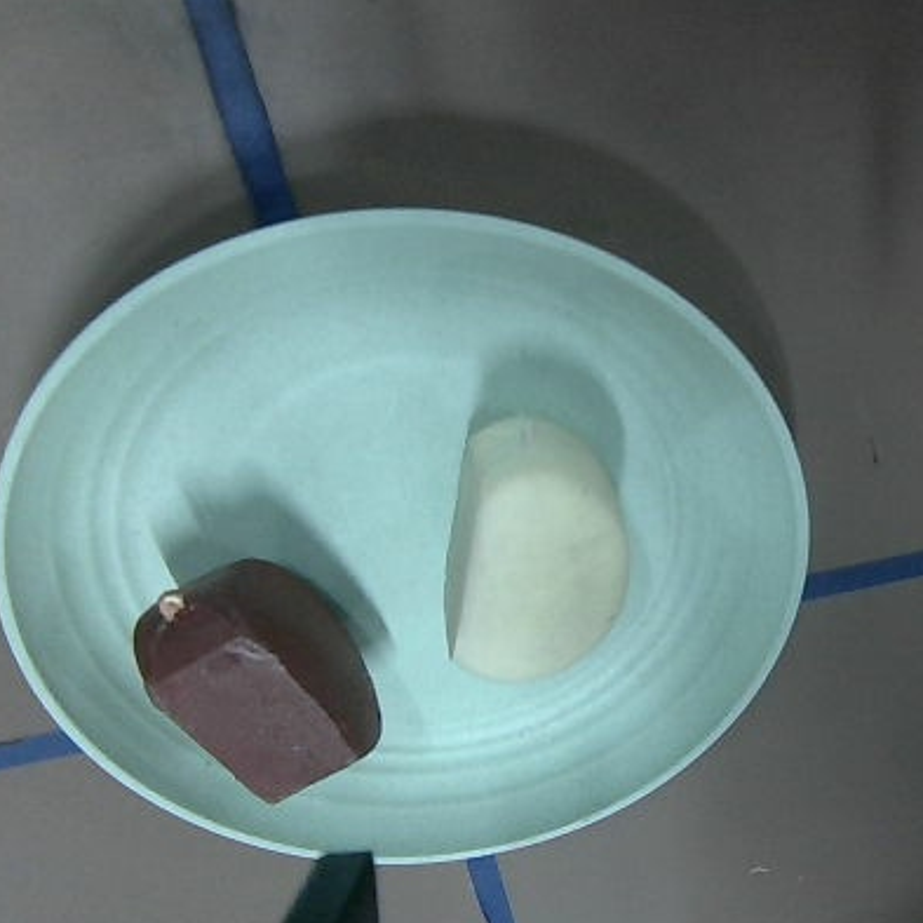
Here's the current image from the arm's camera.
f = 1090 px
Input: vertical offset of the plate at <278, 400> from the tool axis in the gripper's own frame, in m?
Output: 0.067 metres up
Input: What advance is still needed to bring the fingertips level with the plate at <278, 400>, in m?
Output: Approximately 0.110 metres
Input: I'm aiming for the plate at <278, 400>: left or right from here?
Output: Left
